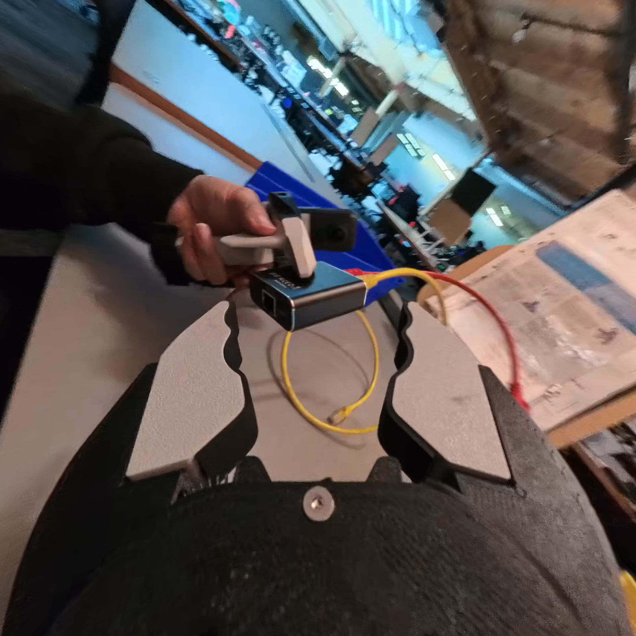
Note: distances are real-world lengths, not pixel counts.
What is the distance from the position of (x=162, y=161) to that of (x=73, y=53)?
3257mm

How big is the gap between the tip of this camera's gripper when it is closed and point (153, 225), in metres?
0.172

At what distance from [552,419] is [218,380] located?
539 mm

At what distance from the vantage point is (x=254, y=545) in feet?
0.147

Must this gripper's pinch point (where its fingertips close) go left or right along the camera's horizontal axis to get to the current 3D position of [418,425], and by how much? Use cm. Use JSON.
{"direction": "right", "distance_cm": 2.6}

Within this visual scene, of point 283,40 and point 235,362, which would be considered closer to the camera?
point 235,362

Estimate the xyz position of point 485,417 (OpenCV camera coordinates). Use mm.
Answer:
(44, 26, 70)

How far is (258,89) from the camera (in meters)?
4.604

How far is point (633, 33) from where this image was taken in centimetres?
236.3

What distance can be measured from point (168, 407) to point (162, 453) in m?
0.014

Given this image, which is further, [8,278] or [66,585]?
[8,278]

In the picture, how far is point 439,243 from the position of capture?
2.010 meters

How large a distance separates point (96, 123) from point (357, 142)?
3.052 meters

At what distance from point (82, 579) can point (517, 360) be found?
56.8 centimetres

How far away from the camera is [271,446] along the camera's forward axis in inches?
9.65

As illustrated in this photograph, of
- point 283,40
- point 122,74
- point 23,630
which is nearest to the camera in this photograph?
point 23,630

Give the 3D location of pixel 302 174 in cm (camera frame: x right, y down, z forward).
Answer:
(-5.6, -52.5, 97.3)

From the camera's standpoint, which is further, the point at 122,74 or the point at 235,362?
the point at 122,74

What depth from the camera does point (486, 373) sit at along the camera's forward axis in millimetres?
84

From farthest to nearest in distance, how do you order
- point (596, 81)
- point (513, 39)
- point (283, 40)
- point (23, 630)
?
point (283, 40) > point (513, 39) > point (596, 81) > point (23, 630)

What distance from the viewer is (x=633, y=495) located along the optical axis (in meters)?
1.151

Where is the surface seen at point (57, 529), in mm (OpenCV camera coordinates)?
(-48, 39, 50)

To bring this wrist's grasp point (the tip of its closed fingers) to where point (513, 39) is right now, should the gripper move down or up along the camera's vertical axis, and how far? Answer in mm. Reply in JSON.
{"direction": "up", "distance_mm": 3977}

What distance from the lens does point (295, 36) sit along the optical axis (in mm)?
4620

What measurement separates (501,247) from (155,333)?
24.68 inches

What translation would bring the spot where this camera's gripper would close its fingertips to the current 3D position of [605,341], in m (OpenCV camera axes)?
(0.468, 0.046, 0.290)

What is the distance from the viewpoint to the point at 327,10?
4.497 metres
